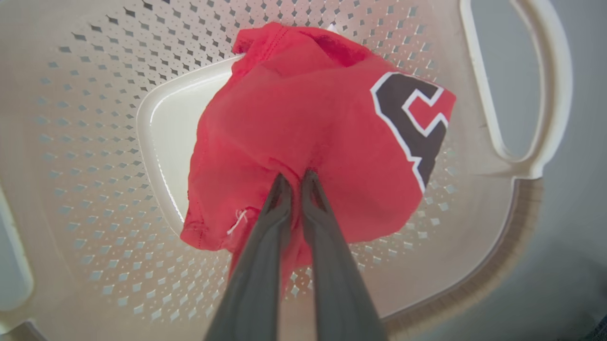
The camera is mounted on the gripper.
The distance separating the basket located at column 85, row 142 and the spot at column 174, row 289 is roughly 13.5 centimetres.
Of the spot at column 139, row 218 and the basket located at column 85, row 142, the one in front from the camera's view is the basket located at column 85, row 142.
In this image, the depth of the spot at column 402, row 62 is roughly 19.7 centimetres.
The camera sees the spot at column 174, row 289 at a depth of 18.4 centimetres.
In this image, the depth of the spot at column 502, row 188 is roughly 13.7 centimetres.
